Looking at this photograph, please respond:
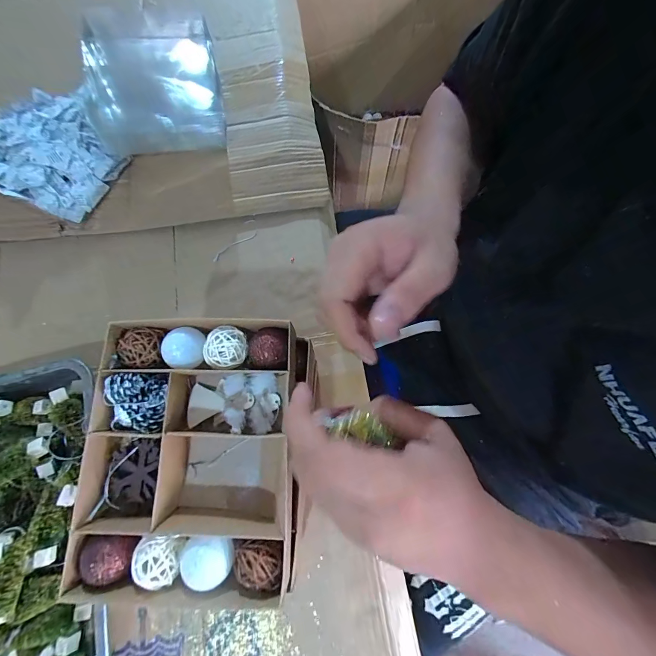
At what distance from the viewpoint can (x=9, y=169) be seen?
1.435 ft

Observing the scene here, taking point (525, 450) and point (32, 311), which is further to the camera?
point (32, 311)

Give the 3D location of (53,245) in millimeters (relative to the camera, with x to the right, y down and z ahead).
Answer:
(-397, -120, 455)

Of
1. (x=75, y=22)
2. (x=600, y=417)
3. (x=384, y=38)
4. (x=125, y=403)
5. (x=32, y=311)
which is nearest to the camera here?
(x=600, y=417)

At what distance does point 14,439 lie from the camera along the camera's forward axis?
1.319ft

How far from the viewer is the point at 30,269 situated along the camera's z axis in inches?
17.95

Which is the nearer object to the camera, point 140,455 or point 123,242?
point 140,455

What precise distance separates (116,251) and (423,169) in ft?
1.431

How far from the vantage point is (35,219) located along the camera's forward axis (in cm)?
44.6

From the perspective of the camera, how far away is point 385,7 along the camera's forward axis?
0.932m

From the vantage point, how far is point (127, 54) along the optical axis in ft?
1.567

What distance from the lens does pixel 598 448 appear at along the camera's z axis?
263 millimetres

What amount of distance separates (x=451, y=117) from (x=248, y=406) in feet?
1.112

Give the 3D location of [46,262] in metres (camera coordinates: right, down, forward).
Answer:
(-0.407, -0.096, 0.457)

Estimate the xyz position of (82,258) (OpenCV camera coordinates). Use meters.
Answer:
(-0.359, -0.102, 0.463)

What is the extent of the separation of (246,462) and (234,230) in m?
0.325

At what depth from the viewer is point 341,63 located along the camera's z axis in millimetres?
1020

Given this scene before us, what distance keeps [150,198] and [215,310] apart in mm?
202

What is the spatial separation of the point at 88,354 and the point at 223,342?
0.283 m

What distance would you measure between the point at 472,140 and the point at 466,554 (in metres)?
0.303

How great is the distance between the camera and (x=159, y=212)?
475mm

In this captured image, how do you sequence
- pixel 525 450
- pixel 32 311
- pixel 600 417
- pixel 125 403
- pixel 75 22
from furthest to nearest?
pixel 75 22
pixel 32 311
pixel 525 450
pixel 125 403
pixel 600 417

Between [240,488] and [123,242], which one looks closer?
[240,488]
